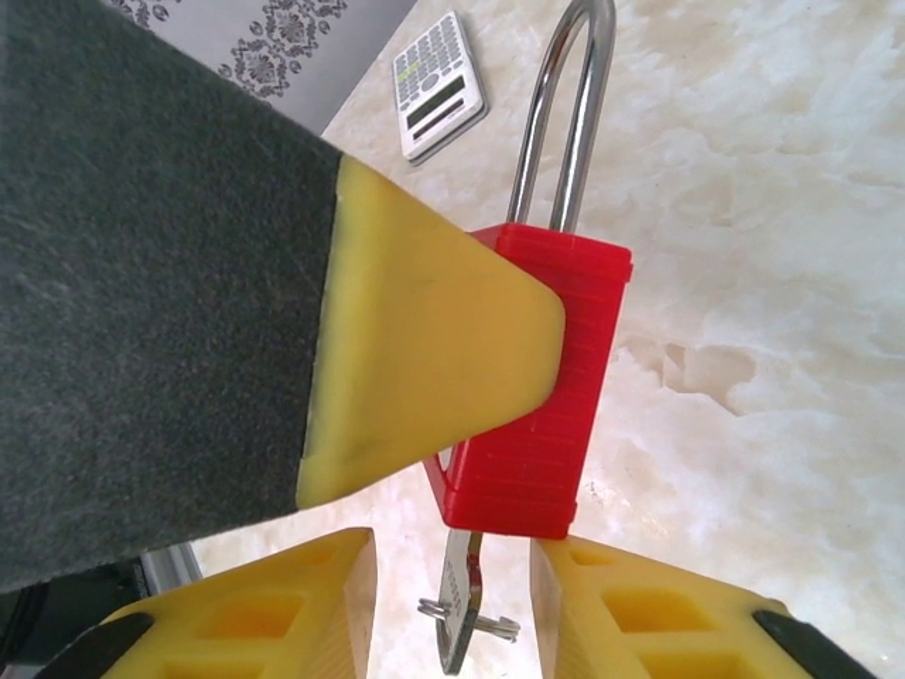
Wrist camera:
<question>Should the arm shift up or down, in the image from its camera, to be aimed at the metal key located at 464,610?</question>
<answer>down</answer>
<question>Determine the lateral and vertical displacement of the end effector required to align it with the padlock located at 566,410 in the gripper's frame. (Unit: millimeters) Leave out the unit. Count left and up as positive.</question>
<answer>(-16, +28)</answer>
